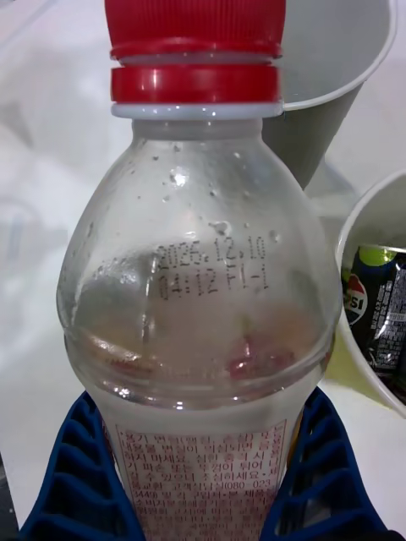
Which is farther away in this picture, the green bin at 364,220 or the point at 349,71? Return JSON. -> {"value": "point at 349,71"}
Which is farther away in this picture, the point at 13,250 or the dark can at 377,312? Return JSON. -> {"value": "point at 13,250"}
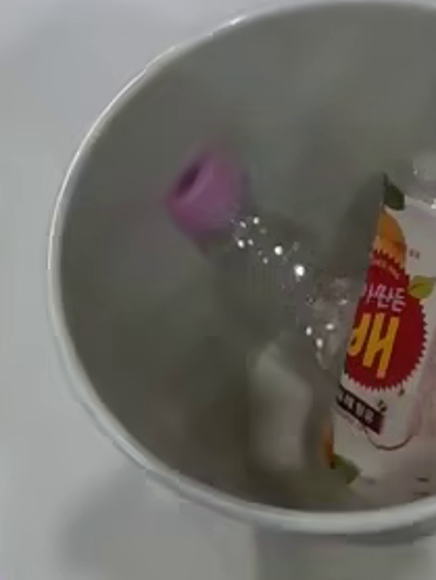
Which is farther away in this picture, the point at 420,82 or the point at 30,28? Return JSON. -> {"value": "point at 30,28"}
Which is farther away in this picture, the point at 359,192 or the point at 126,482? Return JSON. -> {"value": "point at 126,482"}
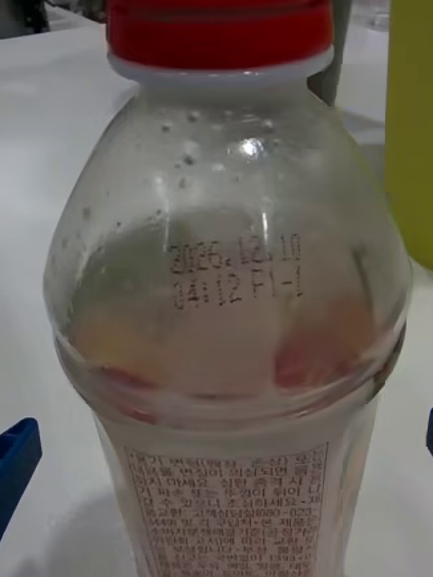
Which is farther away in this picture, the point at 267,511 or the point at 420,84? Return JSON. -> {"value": "point at 420,84"}
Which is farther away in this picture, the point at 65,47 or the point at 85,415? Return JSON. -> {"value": "point at 65,47"}
